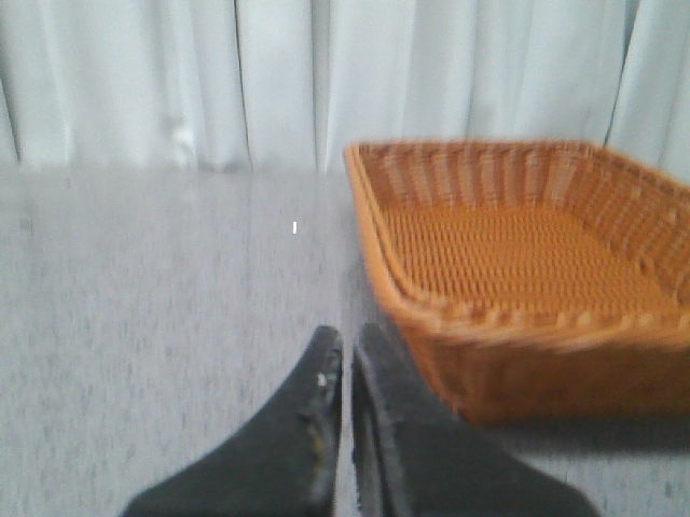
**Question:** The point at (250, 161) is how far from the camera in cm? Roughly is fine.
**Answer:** Estimated at 65cm.

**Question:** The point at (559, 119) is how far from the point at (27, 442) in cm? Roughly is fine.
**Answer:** I'd say 59cm.

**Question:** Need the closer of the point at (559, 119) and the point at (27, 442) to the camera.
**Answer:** The closer one is the point at (27, 442).

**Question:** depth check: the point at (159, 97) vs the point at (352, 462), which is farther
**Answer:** Probably the point at (159, 97).

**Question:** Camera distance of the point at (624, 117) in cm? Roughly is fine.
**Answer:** The camera is 63cm from the point at (624, 117).

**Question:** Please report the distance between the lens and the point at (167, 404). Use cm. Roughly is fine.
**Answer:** About 25cm from the camera.

